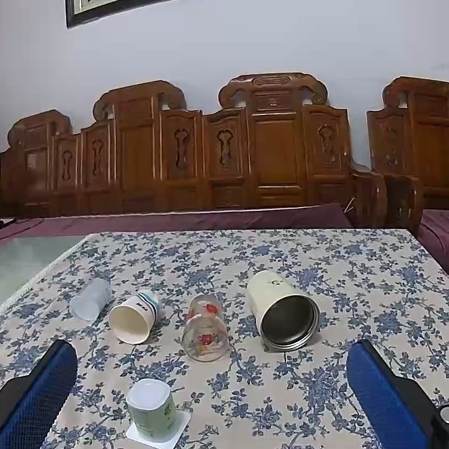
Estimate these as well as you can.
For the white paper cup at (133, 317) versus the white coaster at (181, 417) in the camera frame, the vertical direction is up.
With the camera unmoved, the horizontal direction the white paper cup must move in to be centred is right.
